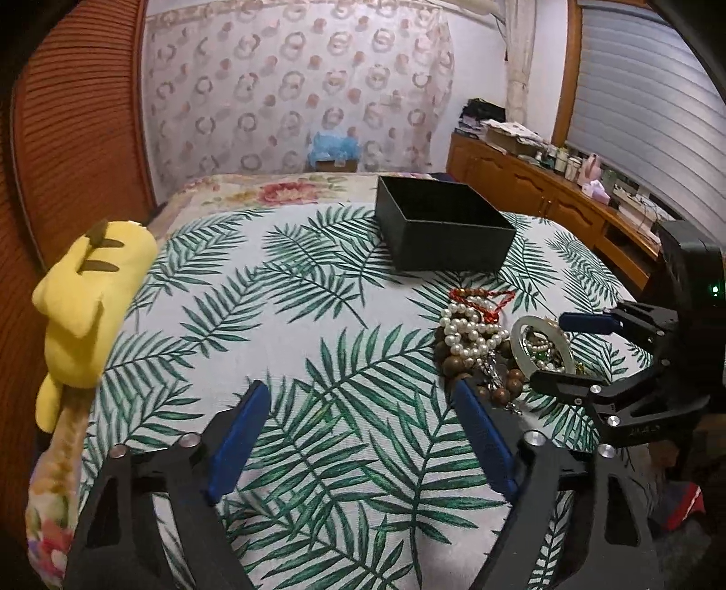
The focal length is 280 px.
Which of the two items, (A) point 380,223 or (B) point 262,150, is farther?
(B) point 262,150

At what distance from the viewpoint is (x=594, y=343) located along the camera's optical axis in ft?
0.729

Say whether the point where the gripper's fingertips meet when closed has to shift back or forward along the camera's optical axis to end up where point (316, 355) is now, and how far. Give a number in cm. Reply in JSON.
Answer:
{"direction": "forward", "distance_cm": 6.6}

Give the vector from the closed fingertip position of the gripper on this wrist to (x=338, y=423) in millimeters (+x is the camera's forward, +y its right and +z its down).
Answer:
(31, -14, 35)

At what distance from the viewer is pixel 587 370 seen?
0.197 metres

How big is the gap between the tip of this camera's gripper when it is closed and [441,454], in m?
0.075

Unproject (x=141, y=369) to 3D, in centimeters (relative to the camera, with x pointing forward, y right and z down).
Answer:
(16.6, -17.4, 4.8)

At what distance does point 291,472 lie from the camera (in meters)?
0.135

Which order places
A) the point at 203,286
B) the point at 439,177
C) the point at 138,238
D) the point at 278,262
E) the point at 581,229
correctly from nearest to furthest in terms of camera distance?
1. the point at 203,286
2. the point at 278,262
3. the point at 138,238
4. the point at 581,229
5. the point at 439,177

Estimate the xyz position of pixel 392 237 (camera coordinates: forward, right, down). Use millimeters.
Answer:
(277, 31, -73)

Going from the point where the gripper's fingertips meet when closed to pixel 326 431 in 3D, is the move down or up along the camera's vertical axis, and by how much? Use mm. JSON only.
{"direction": "down", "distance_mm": 39}

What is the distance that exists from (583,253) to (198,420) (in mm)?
569

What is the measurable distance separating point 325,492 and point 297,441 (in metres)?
0.035

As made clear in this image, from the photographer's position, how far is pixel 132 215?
2.577 ft

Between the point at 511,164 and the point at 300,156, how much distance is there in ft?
4.891

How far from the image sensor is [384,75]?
1.509 metres

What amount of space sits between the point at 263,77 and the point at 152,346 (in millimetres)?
2051

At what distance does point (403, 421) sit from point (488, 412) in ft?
0.282

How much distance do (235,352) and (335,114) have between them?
2091 millimetres

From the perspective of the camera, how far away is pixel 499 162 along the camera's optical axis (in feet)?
4.994

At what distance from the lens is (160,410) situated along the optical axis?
0.482 ft

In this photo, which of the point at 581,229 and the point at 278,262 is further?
the point at 581,229

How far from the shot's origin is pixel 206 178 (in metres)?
1.138

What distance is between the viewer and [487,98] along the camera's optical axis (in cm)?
167.7

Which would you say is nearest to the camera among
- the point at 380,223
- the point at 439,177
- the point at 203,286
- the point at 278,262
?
the point at 203,286

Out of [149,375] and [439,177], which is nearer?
[149,375]

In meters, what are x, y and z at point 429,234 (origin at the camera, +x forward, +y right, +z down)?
(0.245, 0.062, -0.068)
